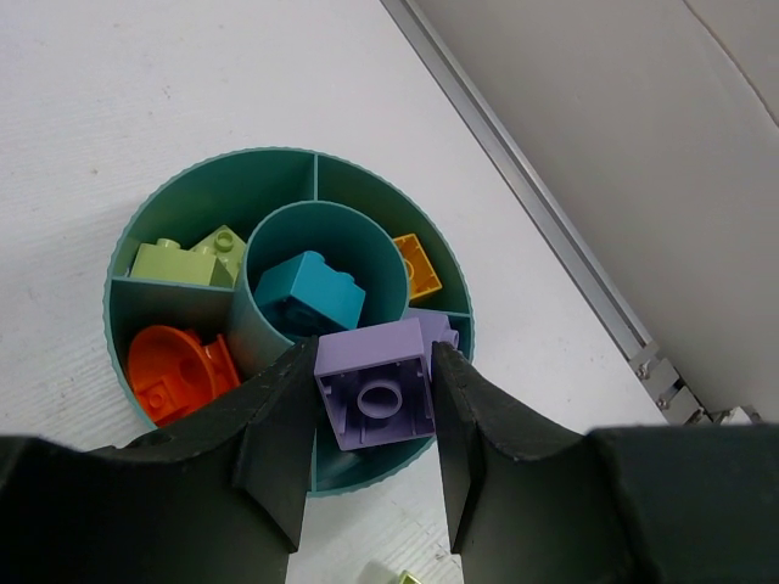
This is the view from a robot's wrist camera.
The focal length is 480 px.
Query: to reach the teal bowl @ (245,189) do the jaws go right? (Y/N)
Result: N
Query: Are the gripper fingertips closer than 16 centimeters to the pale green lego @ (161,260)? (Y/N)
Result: Y
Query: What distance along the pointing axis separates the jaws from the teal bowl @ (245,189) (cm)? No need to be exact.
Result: approx. 10 centimeters
